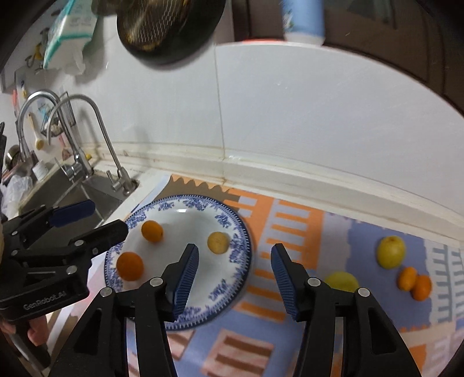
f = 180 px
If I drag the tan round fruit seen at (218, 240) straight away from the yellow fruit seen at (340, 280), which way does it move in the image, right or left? left
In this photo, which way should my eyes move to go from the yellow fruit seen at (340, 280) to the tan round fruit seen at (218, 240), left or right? left
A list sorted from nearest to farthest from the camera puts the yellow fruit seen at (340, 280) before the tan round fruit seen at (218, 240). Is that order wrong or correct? correct
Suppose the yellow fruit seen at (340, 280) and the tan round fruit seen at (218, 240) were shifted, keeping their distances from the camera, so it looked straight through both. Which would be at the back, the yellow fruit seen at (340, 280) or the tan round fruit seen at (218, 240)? the tan round fruit
